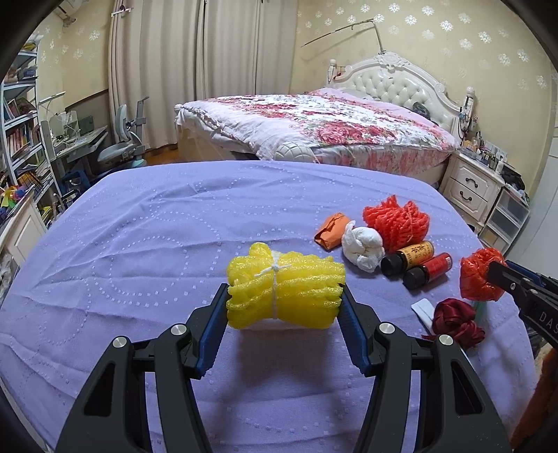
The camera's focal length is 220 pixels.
Checking: how far is the point at column 119, row 245 from my camera right now? I need it in meters. approximately 0.21 m
What's the camera depth reading for the point at column 172, row 118? I need it in meters. approximately 2.08 m
I'm trying to figure out if the point at column 267, row 287 or the point at column 368, row 177 is closer to the camera. Which? the point at column 267, row 287
Estimate depth: the point at column 149, row 108. I need it in meters. approximately 1.82 m
Which one is less deep in the scene, the point at column 200, row 155 or the point at column 165, row 153? the point at column 200, row 155
